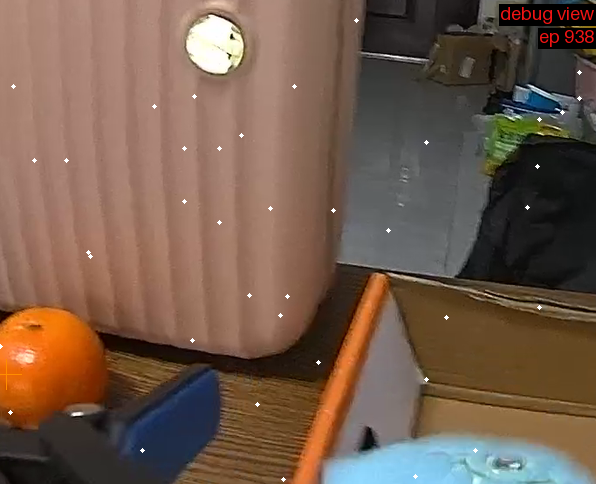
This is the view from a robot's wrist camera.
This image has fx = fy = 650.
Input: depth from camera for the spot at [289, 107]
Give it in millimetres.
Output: about 277 mm
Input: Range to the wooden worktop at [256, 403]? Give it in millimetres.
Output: about 334 mm
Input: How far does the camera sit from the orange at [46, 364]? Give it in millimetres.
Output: about 288 mm
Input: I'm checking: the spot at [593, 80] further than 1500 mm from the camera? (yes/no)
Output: yes
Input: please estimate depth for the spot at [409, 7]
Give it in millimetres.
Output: about 4338 mm
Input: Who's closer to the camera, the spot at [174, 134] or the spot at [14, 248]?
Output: the spot at [174, 134]
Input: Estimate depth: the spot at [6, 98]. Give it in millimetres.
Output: about 303 mm
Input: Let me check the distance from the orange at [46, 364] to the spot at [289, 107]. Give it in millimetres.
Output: about 163 mm
